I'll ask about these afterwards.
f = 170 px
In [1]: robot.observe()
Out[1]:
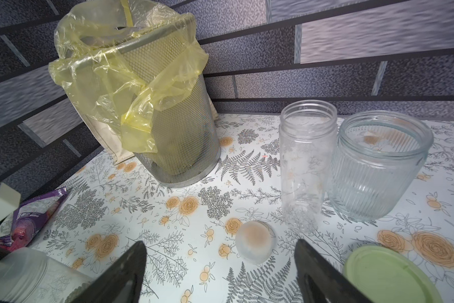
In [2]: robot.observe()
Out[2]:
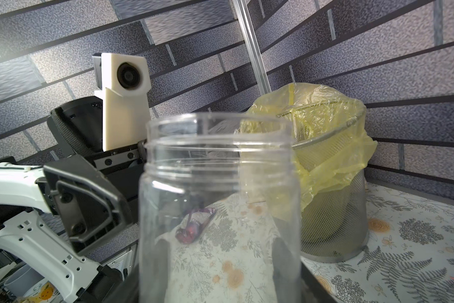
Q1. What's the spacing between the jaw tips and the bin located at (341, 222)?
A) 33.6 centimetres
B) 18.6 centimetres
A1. A

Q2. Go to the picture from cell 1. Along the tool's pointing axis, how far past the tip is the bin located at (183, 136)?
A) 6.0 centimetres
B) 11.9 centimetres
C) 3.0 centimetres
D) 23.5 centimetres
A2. D

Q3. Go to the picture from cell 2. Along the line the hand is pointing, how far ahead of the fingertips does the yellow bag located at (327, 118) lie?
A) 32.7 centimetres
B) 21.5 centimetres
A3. A

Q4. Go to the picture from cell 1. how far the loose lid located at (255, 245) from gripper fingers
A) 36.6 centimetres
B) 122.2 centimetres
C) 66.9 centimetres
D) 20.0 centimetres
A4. D

